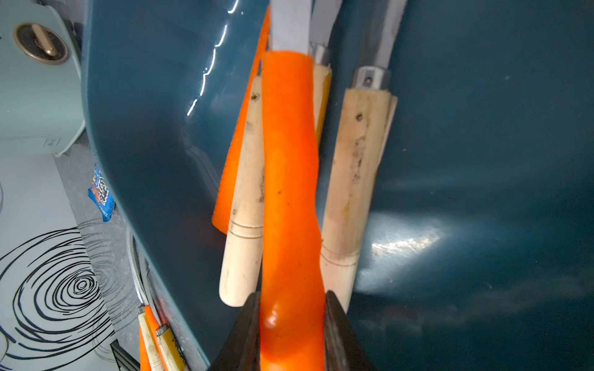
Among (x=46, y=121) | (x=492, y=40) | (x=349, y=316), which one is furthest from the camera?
(x=46, y=121)

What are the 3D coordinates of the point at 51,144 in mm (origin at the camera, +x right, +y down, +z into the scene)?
(-360, -56, 311)

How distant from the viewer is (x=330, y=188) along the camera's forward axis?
0.346 ft

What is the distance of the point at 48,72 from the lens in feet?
0.755

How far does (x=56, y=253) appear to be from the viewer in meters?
0.520

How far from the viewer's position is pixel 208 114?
0.169 m

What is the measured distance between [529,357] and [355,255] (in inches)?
2.84

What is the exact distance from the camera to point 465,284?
4.09 inches

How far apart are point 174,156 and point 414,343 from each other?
0.204 m

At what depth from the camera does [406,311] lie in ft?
0.403

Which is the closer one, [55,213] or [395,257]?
[395,257]

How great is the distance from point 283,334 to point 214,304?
87 millimetres

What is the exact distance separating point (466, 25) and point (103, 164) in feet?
0.695

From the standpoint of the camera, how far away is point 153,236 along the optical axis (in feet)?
0.461

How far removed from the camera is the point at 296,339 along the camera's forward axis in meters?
0.075

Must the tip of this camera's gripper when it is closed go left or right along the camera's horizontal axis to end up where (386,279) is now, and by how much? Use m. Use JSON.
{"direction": "right", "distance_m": 0.057}

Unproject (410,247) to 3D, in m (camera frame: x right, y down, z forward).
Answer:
(0.065, 0.032, 0.114)

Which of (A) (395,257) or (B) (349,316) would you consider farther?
(B) (349,316)

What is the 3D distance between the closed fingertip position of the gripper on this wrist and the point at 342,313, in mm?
25

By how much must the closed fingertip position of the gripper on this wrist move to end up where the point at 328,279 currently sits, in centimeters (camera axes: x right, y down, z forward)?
(2.0, -0.1, 2.1)

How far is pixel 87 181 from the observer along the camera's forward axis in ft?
1.281

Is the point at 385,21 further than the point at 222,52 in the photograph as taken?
No

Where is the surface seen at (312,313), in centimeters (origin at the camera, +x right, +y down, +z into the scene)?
(0.7, 4.4, 7.7)

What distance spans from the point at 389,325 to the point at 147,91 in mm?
217

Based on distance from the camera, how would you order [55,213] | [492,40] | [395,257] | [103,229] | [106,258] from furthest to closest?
[55,213] > [106,258] > [103,229] > [395,257] > [492,40]

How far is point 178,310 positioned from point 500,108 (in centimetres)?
19.1

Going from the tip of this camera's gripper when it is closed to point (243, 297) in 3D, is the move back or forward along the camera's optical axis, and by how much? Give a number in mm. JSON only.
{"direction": "forward", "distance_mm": 28}
